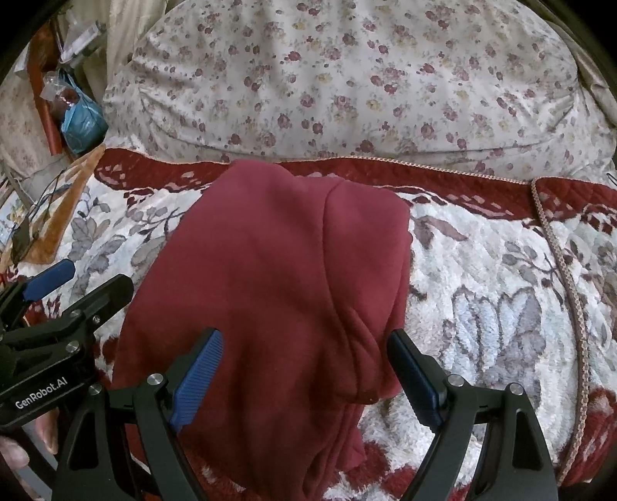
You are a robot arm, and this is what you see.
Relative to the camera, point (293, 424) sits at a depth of 9.2cm.
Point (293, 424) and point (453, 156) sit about 44.4cm from each other.
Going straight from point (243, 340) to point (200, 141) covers 49.8cm.
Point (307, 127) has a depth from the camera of 38.0cm.
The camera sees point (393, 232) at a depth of 14.3cm.
